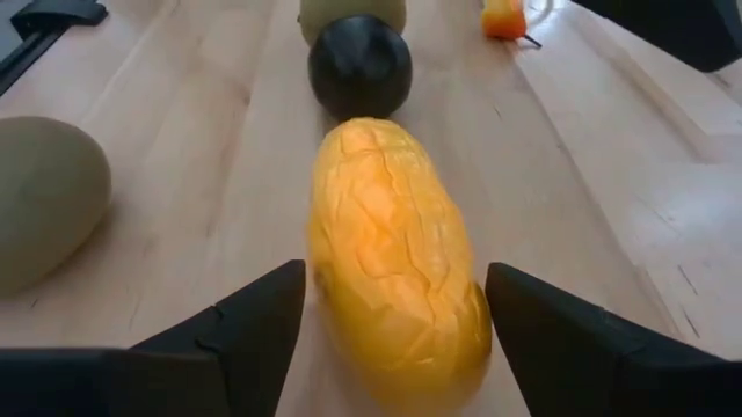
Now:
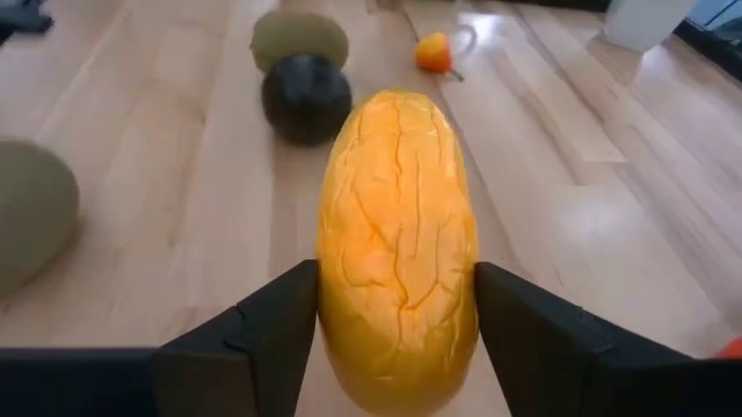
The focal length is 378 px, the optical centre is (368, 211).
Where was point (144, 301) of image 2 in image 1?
[174, 296]
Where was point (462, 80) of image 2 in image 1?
[539, 47]
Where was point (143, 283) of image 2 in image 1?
[174, 275]
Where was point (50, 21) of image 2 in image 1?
[104, 12]
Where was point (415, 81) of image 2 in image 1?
[483, 51]
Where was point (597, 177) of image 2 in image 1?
[727, 152]
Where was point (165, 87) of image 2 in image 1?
[210, 69]
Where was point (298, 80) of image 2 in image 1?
[348, 44]
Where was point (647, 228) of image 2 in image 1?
out of view
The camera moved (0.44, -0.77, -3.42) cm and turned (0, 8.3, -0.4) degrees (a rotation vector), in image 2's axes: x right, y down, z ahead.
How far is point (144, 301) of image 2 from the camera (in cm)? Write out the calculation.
Match in image 1: (174, 296)
Lens distortion: small
Without the rotation = (174, 296) rotated by (0, -8.3, 0.4) degrees = (98, 302)
Shift in x = 98 − 144 = -46 px
Pixels from centre = 98 − 368 = -270 px
Depth = (focal length × move right − pixels from centre × move ahead) / shift = (378 × 0.44 − (-270) × (-3.42)) / (-46) = (166.32 − 923.4) / (-46) = -757.08 / (-46) = 16.5 cm
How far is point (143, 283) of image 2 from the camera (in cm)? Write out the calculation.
Match in image 1: (174, 275)
Lens distortion: small
Without the rotation = (174, 275) rotated by (0, -8.3, 0.4) degrees = (98, 279)
Shift in x = 98 − 143 = -45 px
Pixels from centre = 98 − 368 = -270 px
Depth = (focal length × move right − pixels from centre × move ahead) / shift = (378 × 0.44 − (-270) × (-3.42)) / (-45) = (166.32 − 923.4) / (-45) = -757.08 / (-45) = 16.8 cm
